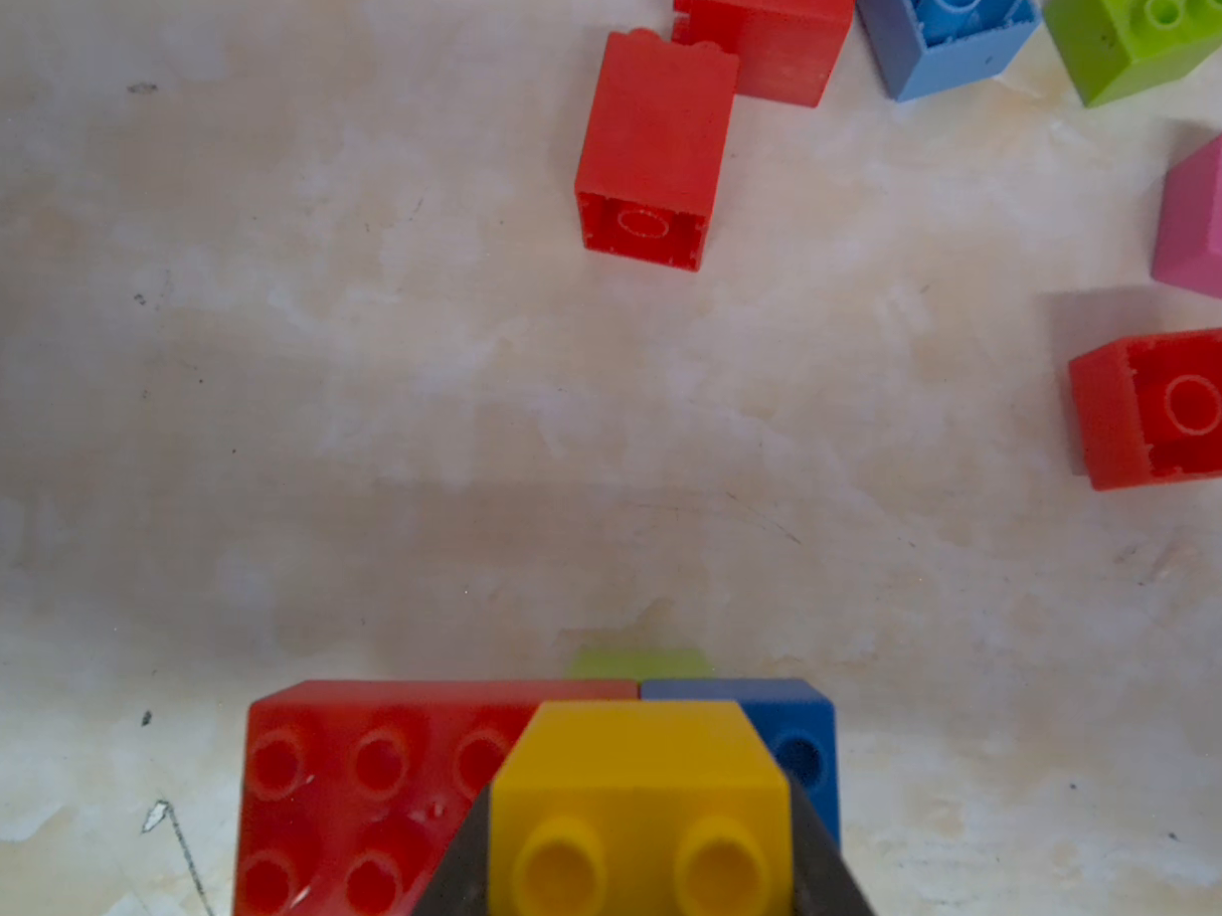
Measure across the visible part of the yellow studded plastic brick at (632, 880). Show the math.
Actual size: about 3.2 cm
Endpoints: (489, 880), (792, 880)
Size in the image = 792 - 489 = 303 px
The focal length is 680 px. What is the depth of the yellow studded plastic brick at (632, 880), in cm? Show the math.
Depth = focal length * actual size / size in the image = 680 * 3.2 / 303 = 7.2 cm
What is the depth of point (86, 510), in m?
0.172
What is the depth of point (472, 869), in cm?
7.5
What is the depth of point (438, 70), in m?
0.192
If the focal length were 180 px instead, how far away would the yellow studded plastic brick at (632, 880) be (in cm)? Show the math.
Depth = focal length * actual size / size in the image = 180 * 3.2 / 303 = 1.9 cm
